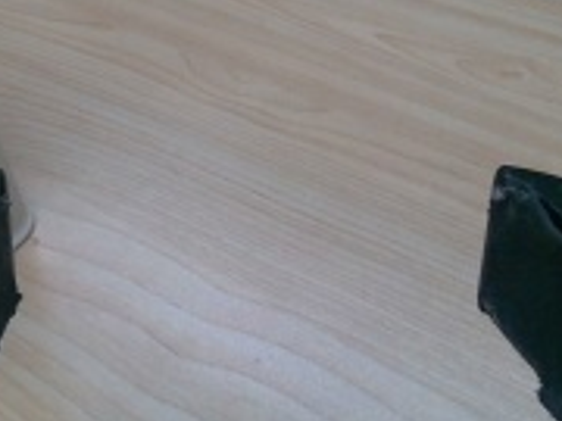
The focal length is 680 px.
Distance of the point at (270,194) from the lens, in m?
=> About 0.256 metres
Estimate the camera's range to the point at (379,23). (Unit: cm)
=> About 33.0 centimetres
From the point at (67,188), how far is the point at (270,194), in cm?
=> About 7.8 centimetres
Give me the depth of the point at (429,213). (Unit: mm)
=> About 253 millimetres
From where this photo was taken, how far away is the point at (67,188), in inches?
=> About 10.0 inches
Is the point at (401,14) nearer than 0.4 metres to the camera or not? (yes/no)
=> Yes
